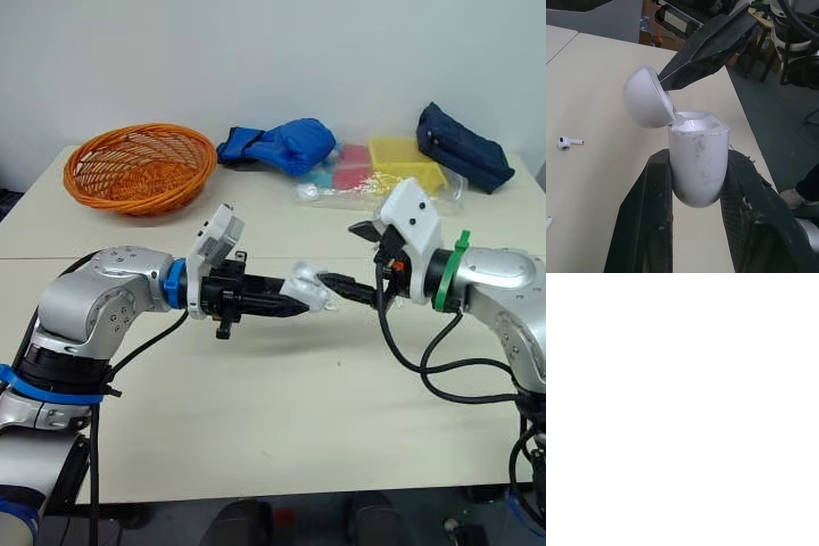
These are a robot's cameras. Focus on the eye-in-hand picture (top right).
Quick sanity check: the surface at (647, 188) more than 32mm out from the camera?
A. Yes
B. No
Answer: A
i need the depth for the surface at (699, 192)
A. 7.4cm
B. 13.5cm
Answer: A
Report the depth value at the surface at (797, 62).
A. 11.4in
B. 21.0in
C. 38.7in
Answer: A
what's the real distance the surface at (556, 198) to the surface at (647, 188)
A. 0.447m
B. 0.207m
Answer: B
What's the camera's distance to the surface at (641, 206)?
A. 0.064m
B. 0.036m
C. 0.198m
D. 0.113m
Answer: A
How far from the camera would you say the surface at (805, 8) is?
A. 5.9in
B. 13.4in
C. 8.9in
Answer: C
